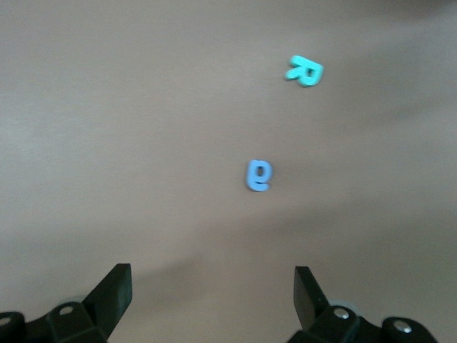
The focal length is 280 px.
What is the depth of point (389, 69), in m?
0.317
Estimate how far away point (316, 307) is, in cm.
11.4
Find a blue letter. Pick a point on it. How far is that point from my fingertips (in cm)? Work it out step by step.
Where the fingertips would meet: pixel (213, 279), depth: about 16.4 cm
Blue letter: pixel (255, 180), depth: about 29.9 cm
Forward = object depth - fingertip depth = 29.9 - 16.4 = 13.5 cm
Right of the fingertips: about 3.8 cm
Down from the fingertips: about -5.6 cm
Distance = sqrt(forward^2 + right^2 + down^2) = sqrt(13.5^2 + 3.8^2 + (-5.6)^2) = 15.1 cm
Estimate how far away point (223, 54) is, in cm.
28.9
